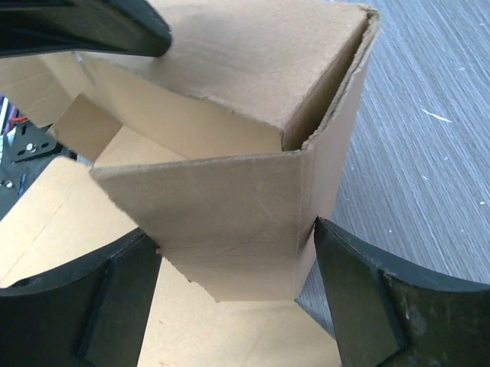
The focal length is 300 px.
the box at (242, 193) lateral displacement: 3 millimeters to the right
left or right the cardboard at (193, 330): left
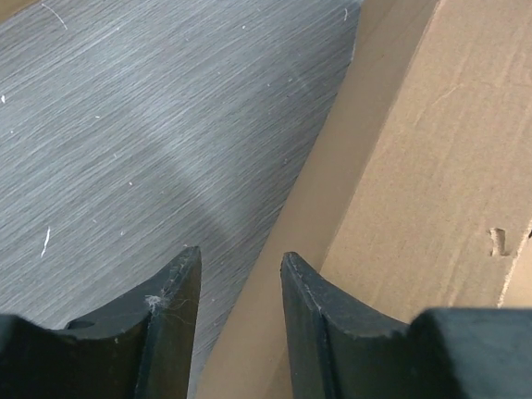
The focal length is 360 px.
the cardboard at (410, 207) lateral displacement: 67 millimeters to the right
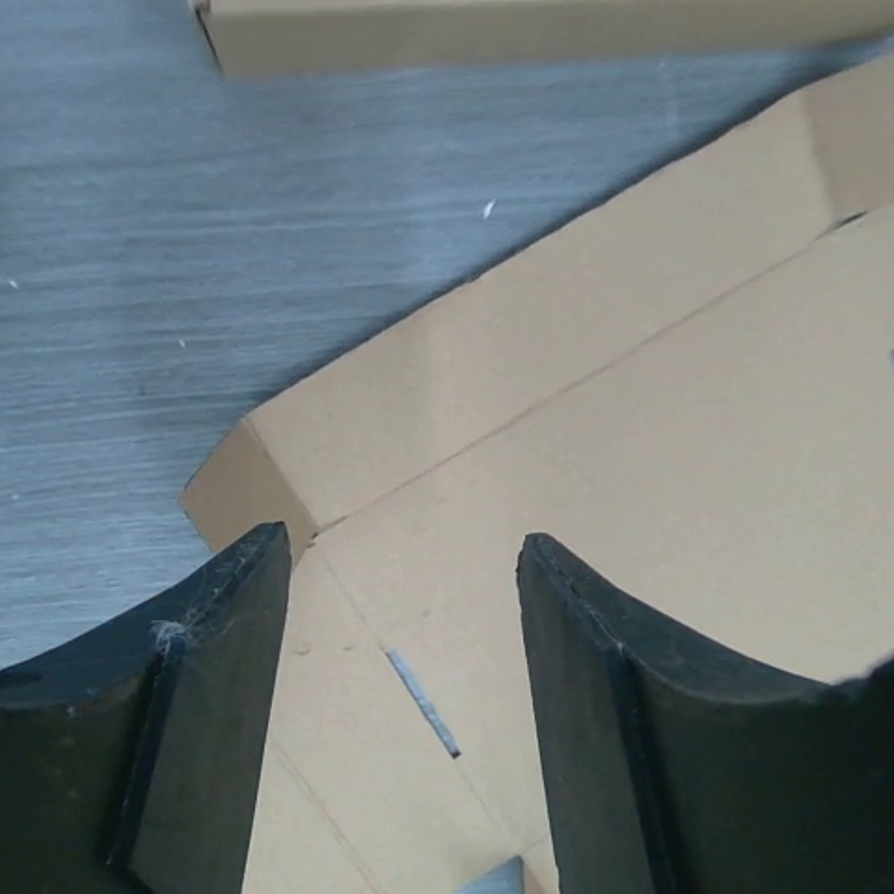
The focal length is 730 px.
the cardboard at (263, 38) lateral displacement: 45 millimeters to the left
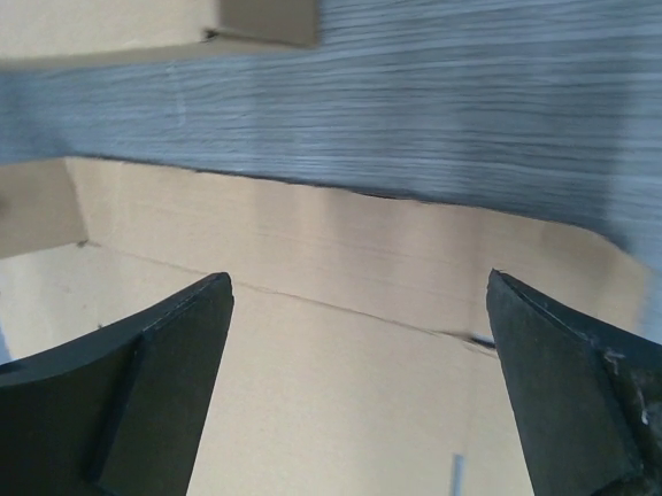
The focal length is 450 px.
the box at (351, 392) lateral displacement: 3 millimeters to the left
